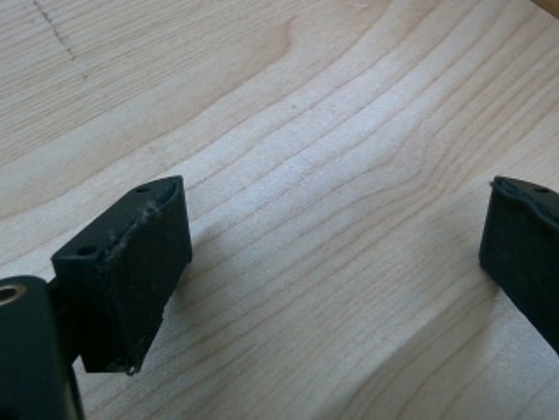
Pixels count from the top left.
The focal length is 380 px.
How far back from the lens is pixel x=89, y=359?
0.068 metres.
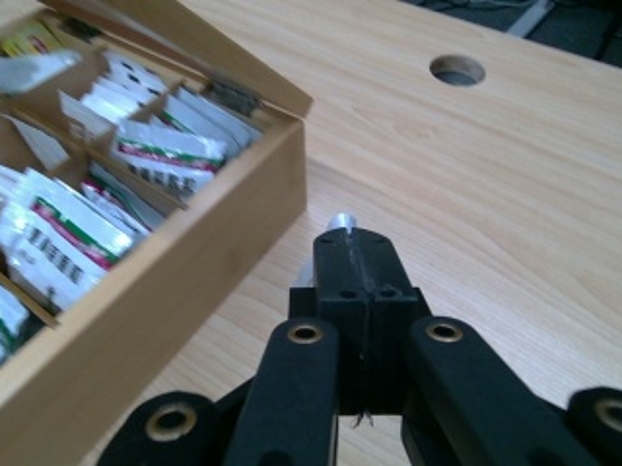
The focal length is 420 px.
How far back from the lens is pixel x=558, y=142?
0.321 metres.
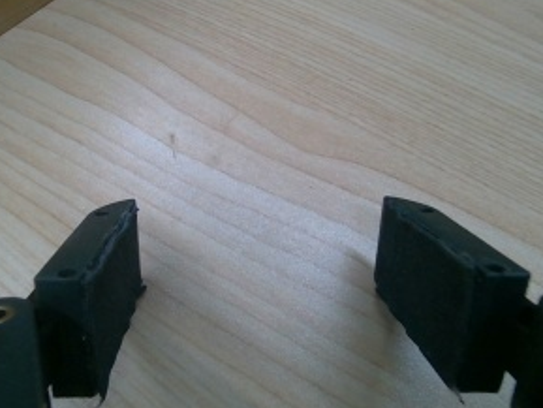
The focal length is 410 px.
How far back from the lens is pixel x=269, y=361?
0.097 metres.
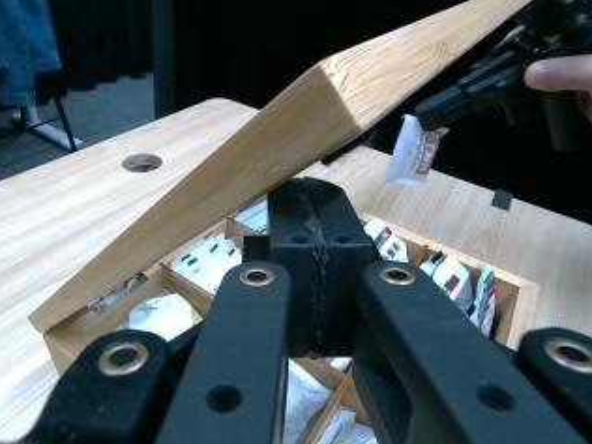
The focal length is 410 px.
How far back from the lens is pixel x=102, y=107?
2.396 metres.
